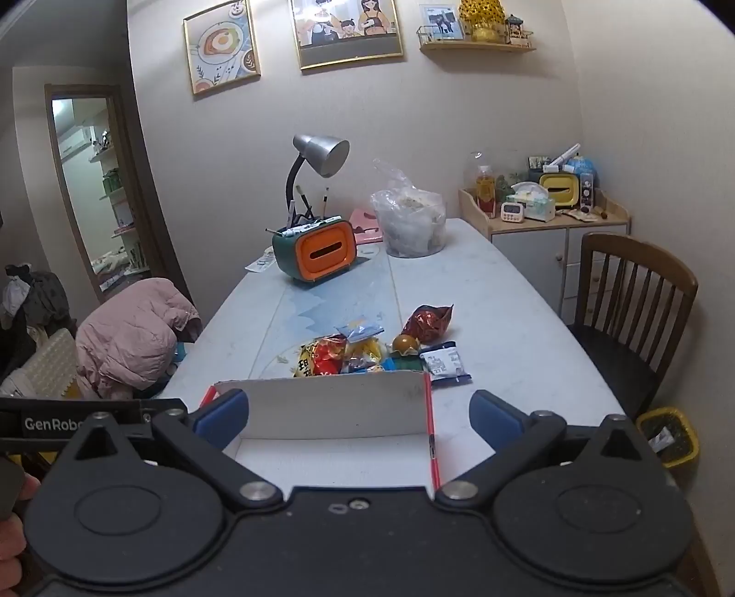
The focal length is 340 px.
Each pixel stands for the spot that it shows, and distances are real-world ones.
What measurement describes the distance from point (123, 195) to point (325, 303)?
9.610ft

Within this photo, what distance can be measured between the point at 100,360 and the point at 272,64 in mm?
1270

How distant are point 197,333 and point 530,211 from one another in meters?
1.365

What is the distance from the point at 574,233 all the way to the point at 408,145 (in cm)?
69.0

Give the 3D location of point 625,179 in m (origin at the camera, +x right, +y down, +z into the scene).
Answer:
(0.985, -0.495, 0.918)

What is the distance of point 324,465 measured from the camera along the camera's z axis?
0.409m

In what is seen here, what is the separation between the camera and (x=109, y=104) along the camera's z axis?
1877mm

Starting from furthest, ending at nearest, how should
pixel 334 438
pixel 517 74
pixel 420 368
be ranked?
pixel 517 74 > pixel 420 368 > pixel 334 438

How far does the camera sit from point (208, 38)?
0.925 m

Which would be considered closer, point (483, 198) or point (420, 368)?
point (420, 368)

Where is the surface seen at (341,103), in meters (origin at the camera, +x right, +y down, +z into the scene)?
(-0.076, -0.784, 1.111)

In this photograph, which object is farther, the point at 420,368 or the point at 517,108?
the point at 517,108

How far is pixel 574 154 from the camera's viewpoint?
43.33 inches

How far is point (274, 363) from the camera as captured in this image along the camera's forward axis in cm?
63.4

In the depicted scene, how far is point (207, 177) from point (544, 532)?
1495 millimetres

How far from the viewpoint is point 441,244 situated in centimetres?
98.1

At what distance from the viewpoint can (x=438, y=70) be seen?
1031mm

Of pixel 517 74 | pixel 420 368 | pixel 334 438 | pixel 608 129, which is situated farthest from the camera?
pixel 517 74

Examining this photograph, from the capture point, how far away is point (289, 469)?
41.1 centimetres

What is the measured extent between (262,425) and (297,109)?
3.776 feet

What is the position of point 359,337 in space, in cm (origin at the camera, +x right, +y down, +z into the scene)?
(-0.3, 4.0, 55.3)

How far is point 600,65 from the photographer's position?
2.611 feet

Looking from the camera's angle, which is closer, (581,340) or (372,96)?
(581,340)
